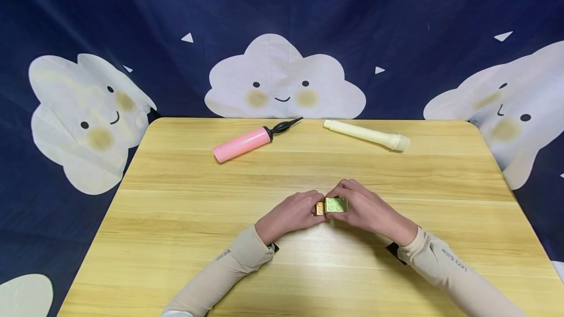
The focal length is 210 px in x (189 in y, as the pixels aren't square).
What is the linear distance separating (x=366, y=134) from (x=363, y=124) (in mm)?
66

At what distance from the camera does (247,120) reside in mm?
648

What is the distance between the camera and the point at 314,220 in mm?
421

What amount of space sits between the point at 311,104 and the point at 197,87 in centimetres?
31.6

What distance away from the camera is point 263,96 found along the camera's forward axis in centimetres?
59.2

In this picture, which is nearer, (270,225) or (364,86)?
(270,225)

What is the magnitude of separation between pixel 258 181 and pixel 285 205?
0.150 metres

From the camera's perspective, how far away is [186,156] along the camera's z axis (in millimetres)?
577

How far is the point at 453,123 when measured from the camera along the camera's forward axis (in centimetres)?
61.1

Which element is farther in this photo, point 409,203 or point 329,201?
point 409,203

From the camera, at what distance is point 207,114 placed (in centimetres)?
65.8

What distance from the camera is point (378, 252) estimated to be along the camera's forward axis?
1.472 feet

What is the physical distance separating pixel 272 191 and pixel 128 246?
14.17 inches

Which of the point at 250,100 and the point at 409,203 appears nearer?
the point at 409,203

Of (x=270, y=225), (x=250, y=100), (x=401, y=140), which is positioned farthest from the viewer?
(x=250, y=100)

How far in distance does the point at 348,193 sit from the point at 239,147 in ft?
1.044

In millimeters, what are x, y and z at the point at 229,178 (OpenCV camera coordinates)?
(-147, 60, 556)

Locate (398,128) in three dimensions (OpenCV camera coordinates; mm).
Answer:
(339, -99, 612)

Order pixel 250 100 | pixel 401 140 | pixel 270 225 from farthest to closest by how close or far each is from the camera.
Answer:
pixel 250 100 → pixel 401 140 → pixel 270 225

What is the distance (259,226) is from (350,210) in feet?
0.578

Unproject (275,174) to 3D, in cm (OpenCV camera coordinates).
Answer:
(-2.3, 4.8, 55.6)

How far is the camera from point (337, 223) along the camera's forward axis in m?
0.485

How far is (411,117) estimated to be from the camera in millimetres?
623
